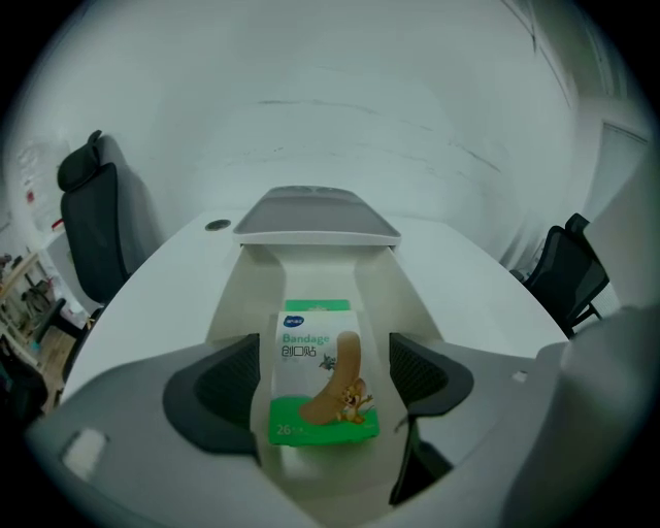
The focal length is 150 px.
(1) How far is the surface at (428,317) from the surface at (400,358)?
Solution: roughly 5.9 cm
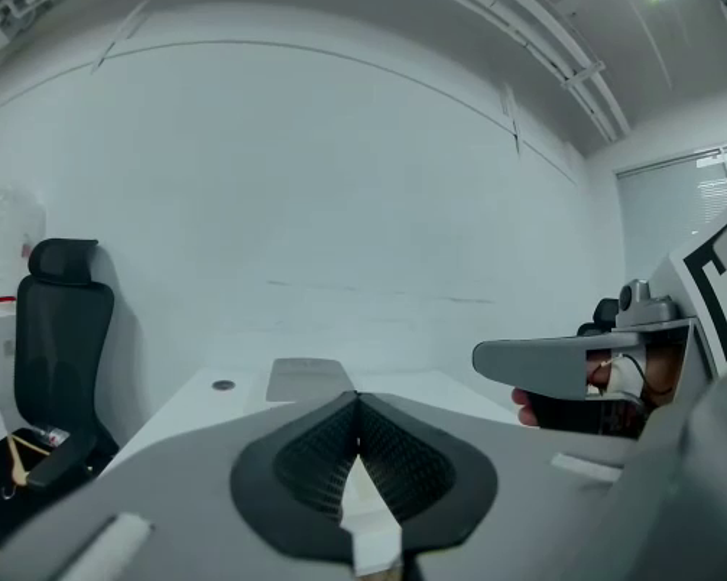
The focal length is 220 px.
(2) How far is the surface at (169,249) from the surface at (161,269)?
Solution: roughly 7.4 cm
